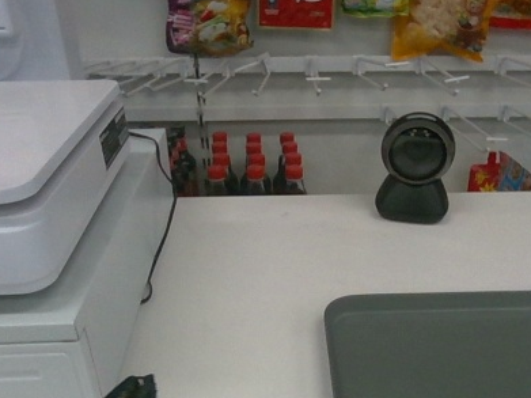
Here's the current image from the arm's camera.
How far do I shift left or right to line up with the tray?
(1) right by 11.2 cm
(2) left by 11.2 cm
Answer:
1
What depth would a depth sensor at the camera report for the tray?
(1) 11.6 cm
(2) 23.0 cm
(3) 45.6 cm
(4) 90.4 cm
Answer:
3
